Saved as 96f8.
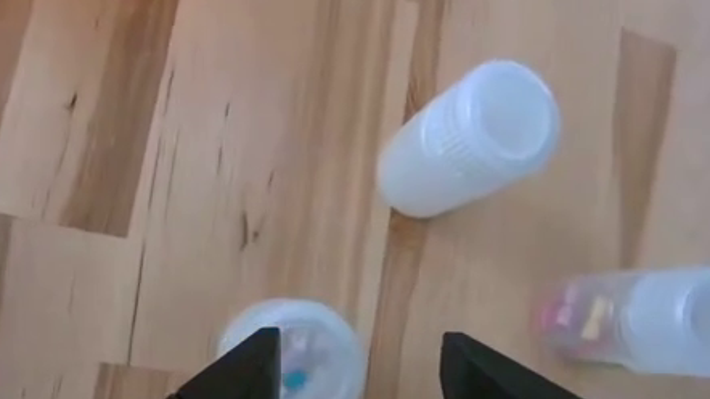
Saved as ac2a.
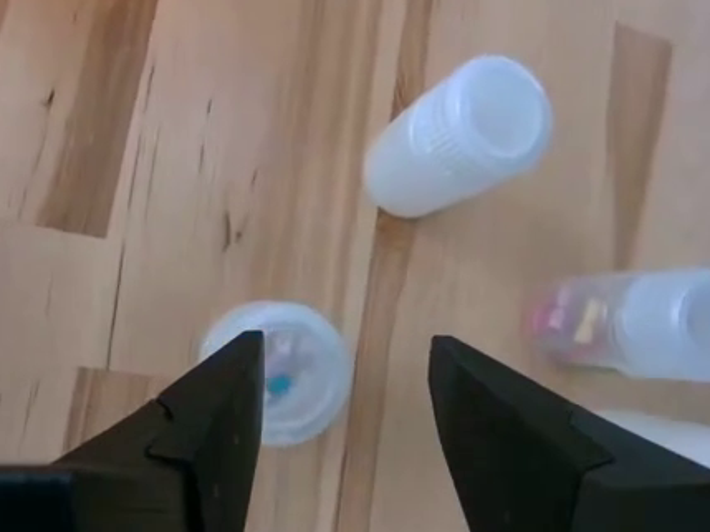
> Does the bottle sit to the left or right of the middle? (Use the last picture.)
Right.
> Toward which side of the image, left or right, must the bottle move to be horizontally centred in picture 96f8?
Left.
